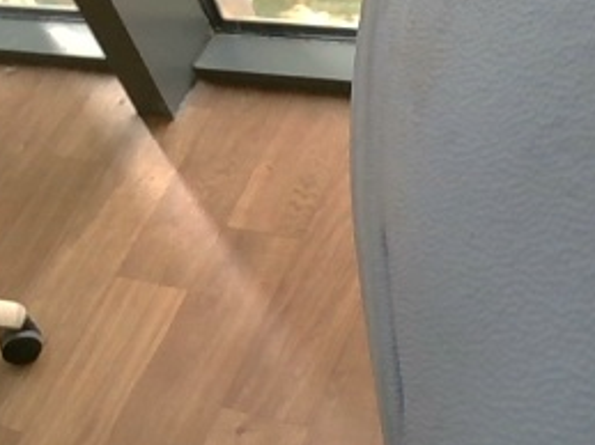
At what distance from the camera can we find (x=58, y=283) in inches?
44.69

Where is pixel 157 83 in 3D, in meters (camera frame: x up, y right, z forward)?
(0.182, -0.185, 1.247)

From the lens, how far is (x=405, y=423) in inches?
3.10

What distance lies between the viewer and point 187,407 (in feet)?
3.154

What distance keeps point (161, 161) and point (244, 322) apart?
0.312 meters

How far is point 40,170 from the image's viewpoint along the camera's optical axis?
129.0 centimetres

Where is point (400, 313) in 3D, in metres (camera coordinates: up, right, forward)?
(-0.008, 0.009, 0.080)

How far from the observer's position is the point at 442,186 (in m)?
0.075

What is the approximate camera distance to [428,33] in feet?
0.263

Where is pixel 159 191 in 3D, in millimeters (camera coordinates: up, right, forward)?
(38, -175, 1192)

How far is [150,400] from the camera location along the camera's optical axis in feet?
3.221

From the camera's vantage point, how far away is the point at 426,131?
0.078m

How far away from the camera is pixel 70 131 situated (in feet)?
4.367
